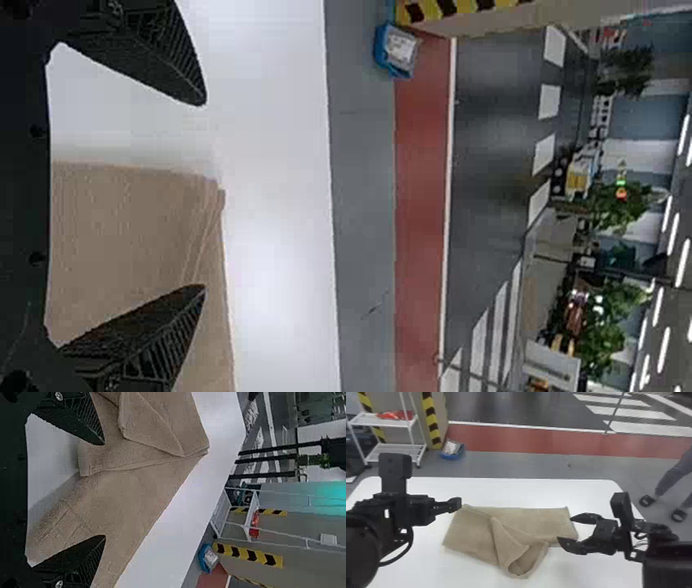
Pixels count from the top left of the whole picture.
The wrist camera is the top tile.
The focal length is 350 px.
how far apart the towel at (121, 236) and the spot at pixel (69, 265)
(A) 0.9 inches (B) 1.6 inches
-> B
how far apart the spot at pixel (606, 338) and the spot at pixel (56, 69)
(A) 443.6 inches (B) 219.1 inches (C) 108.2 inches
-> A
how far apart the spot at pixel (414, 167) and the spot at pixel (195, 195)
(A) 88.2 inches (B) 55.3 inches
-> A
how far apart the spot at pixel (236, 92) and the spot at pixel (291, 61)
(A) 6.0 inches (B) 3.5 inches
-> B
